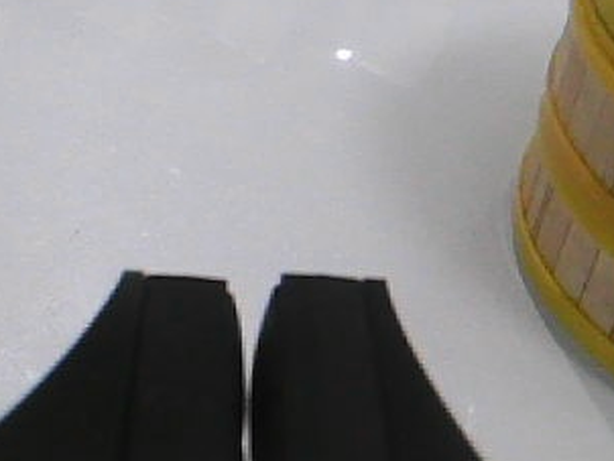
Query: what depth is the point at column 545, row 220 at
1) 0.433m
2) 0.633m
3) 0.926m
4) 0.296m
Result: 1
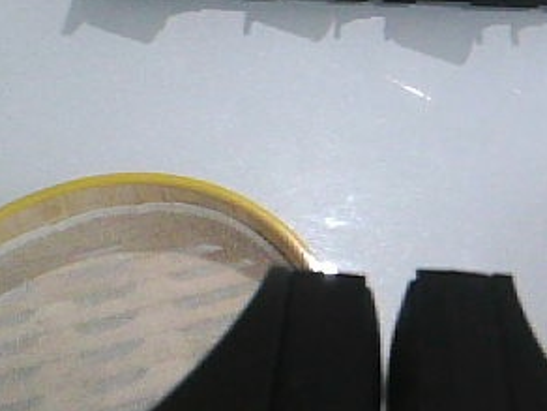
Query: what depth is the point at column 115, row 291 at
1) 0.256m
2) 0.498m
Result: 2
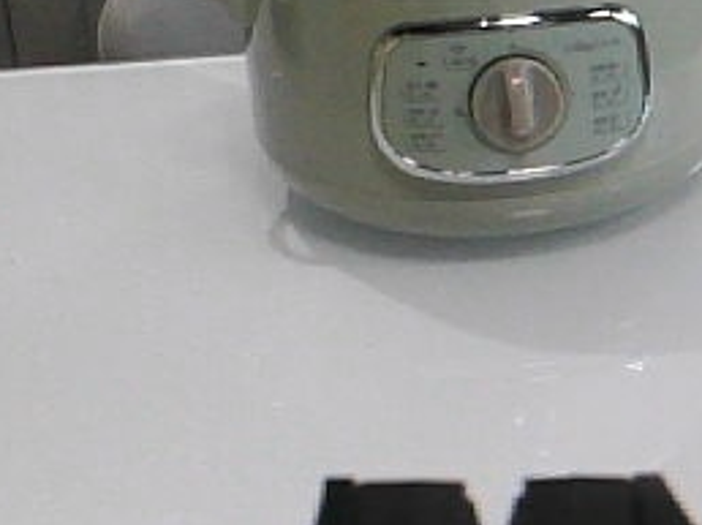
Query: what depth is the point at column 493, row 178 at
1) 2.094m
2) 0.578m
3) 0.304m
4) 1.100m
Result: 2
